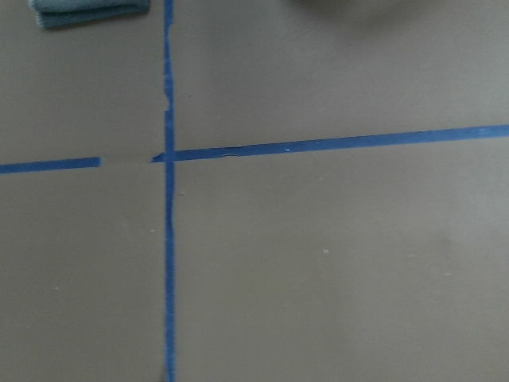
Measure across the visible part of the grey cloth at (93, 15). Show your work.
Real span ≈ 10.6 cm
Endpoints: (35, 15), (134, 15)
Apparent span = 134 - 35 = 99 px
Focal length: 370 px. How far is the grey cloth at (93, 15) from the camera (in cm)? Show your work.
Depth = focal length · real span / apparent span = 370 · 10.6 / 99 = 39.6 cm
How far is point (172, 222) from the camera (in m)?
0.35
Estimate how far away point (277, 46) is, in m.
0.35
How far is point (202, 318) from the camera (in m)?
0.34
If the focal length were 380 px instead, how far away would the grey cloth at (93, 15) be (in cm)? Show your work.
Depth = focal length · real span / apparent span = 380 · 10.6 / 99 = 40.7 cm
